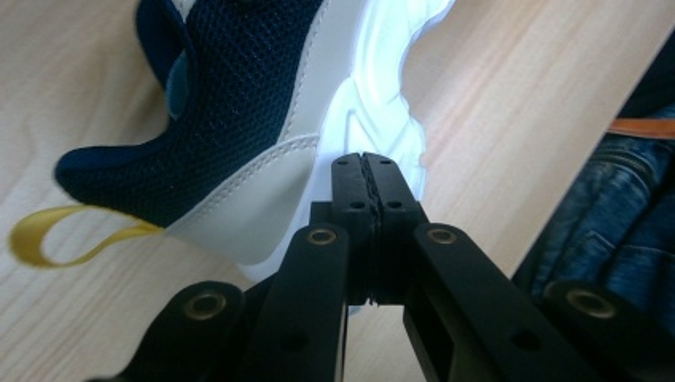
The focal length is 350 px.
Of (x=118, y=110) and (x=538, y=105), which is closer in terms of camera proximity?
(x=118, y=110)

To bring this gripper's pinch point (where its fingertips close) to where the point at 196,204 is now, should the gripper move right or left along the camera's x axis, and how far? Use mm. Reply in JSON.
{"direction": "left", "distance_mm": 48}

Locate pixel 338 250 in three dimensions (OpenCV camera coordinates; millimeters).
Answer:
(0, 13, 74)

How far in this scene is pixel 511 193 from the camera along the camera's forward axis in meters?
0.211

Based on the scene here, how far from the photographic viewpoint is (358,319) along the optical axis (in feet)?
0.632

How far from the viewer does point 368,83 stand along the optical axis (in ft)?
0.413

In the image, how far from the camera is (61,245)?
0.166 meters

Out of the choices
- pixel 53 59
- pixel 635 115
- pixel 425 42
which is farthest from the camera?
pixel 635 115

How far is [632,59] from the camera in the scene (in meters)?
0.226

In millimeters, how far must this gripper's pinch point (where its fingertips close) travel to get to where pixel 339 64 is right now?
38

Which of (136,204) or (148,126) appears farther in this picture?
(148,126)

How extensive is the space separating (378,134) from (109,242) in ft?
0.464

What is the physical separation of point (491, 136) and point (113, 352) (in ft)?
0.776

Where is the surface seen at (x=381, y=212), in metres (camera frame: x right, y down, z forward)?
(0.011, 0.005, 0.089)

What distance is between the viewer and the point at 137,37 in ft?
0.557

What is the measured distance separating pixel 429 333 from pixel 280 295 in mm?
35

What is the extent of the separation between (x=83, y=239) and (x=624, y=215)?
0.375 meters

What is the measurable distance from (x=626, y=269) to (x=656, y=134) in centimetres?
12.1

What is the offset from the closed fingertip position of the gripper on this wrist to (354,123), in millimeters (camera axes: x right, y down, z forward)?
(1, -20, 18)

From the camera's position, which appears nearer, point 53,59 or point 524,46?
point 53,59

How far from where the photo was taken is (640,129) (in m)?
0.295

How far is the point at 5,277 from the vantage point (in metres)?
0.162

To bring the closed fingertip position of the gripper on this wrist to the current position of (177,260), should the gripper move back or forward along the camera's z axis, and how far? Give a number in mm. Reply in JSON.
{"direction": "forward", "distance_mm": 68}

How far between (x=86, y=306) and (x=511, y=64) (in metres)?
0.269

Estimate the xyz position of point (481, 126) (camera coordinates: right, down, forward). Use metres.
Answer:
(0.086, -0.039, 0.207)

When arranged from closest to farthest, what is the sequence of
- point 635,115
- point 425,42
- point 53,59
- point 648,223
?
point 53,59 → point 425,42 → point 648,223 → point 635,115

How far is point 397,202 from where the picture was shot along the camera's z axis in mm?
90
